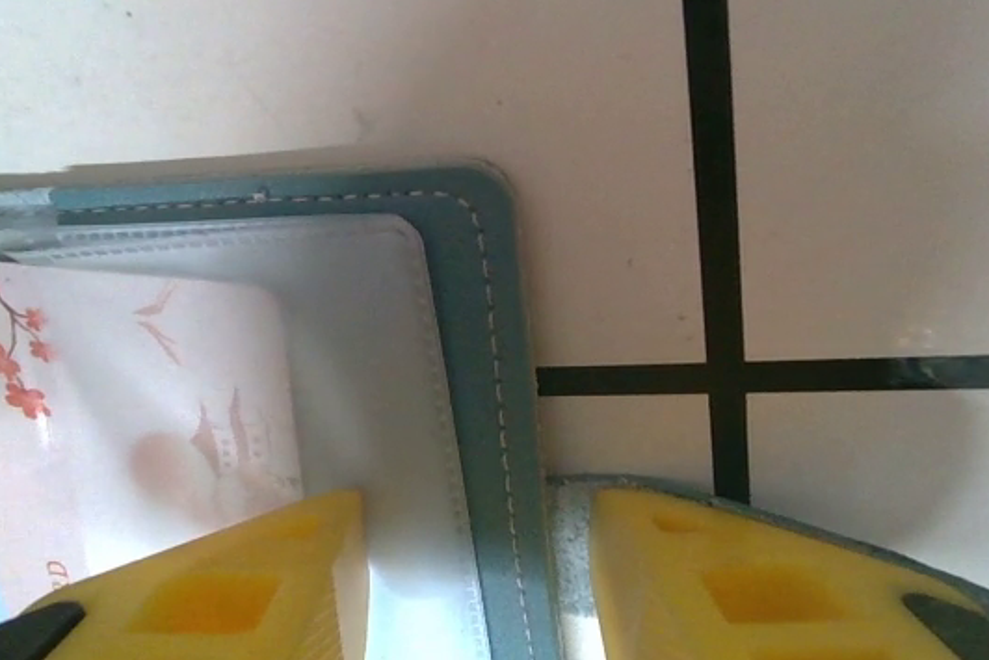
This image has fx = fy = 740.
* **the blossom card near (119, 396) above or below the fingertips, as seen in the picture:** above
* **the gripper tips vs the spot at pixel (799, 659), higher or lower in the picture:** higher
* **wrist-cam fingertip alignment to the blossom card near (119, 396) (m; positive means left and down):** 0.05, -0.01
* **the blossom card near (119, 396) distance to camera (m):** 0.10
